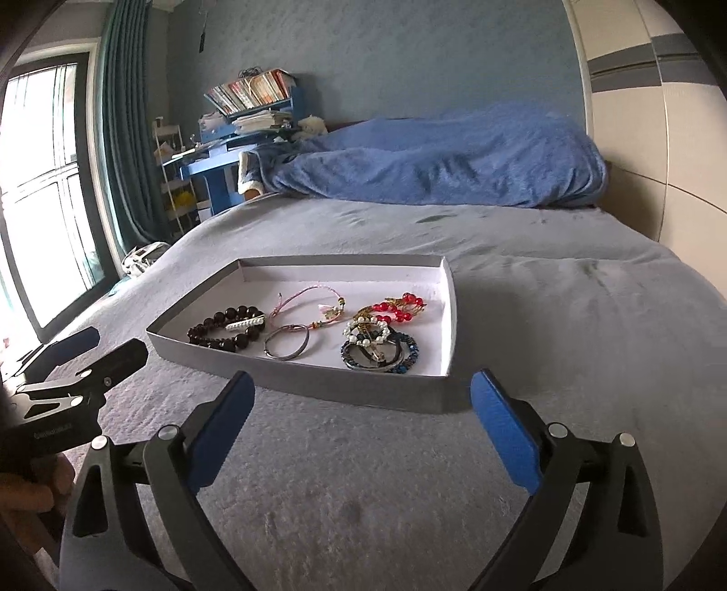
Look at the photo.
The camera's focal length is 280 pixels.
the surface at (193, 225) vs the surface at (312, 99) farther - the surface at (193, 225)
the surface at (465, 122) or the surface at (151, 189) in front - the surface at (465, 122)
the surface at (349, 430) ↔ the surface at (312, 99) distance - 188.3 centimetres
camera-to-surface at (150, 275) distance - 45.3 centimetres
